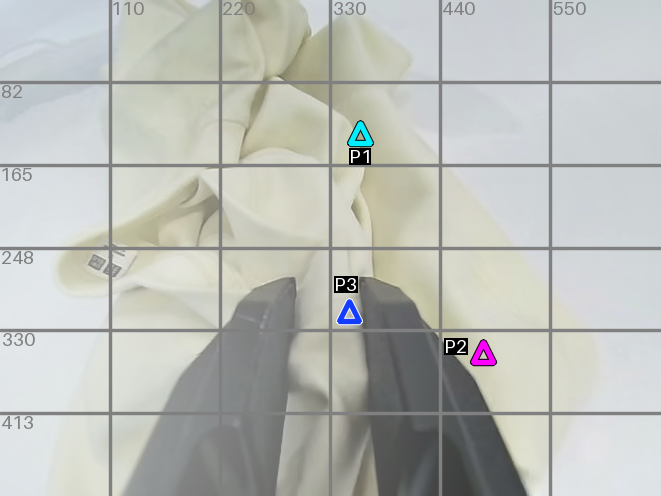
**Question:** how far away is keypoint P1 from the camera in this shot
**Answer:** 131 mm.

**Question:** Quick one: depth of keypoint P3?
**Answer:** 84 mm.

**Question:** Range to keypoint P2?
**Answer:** 88 mm.

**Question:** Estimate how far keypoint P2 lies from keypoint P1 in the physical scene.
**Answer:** 95 mm.

